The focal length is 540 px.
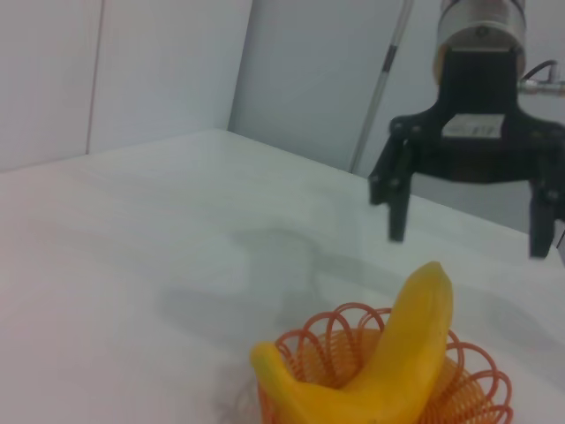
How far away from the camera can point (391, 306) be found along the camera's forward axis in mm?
493

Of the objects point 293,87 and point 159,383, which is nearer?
point 159,383

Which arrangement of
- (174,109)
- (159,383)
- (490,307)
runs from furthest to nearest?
(174,109) > (490,307) > (159,383)

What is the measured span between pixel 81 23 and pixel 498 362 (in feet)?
1.710

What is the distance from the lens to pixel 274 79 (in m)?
0.954

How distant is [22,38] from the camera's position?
1.677 feet

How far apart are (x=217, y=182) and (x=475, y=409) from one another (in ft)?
1.449

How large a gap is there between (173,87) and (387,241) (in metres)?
0.379

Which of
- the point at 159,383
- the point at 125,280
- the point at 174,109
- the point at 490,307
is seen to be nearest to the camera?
the point at 159,383

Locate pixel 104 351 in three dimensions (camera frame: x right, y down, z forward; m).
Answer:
(-0.108, 0.086, 0.341)

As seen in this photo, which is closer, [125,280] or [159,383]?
[159,383]

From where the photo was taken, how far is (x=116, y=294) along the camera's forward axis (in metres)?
0.402

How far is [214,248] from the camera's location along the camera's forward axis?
51.4 centimetres

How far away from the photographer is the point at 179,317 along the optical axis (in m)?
0.393

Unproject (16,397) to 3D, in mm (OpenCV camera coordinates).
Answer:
(-139, 98, 289)

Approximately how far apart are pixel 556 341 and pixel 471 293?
88 mm

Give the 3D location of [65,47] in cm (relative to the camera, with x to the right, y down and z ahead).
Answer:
(-21.9, -17.4, 56.5)

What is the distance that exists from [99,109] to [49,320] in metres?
0.358

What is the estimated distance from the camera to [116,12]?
61.5 cm

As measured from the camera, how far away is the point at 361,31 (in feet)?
2.889

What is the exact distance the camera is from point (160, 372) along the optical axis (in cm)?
33.4

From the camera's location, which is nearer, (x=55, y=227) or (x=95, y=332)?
(x=95, y=332)

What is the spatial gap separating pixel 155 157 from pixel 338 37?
15.09 inches
